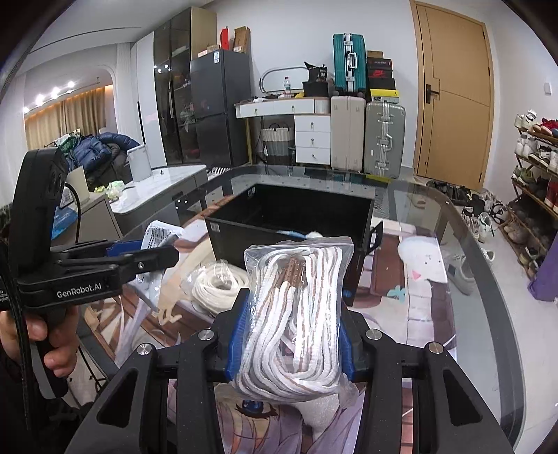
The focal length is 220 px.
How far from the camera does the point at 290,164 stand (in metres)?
2.112

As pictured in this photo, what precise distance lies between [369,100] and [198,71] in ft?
6.063

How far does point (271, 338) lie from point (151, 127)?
3493 mm

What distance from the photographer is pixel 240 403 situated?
0.133 meters

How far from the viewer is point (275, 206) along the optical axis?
32.3cm

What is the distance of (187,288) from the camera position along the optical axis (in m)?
0.241

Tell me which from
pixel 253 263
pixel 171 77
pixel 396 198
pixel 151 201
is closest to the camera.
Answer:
pixel 253 263

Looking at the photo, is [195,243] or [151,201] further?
[151,201]

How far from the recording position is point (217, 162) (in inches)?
90.30

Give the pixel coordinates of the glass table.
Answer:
[471, 279]

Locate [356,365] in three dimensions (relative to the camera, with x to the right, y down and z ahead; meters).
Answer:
(0.024, 0.044, 0.065)

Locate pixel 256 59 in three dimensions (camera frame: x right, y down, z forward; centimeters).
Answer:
(-38.6, -212.0, 180.0)

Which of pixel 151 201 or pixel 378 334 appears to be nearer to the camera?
pixel 378 334

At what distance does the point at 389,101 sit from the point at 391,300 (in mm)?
1905

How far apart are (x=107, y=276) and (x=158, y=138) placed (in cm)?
333.3

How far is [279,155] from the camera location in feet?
6.855

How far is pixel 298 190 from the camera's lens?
0.294 m

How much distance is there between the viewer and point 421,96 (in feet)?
4.858
